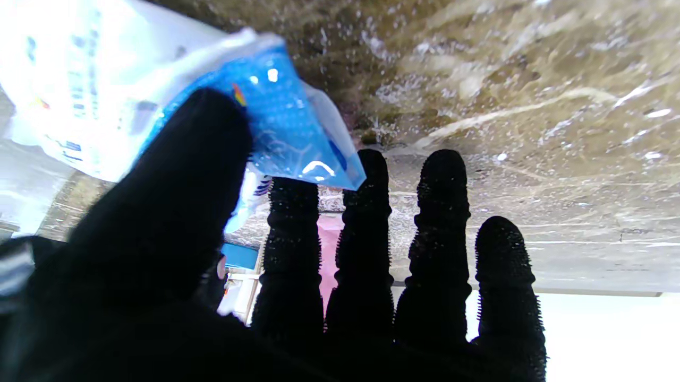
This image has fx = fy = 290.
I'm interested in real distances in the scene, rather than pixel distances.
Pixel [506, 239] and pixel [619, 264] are 222 millimeters apart.
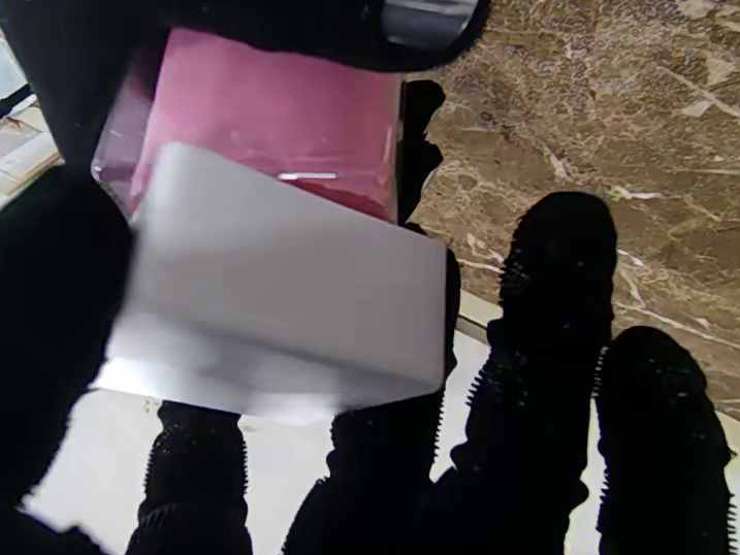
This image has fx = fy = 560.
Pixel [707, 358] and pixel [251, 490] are 423 millimeters apart.
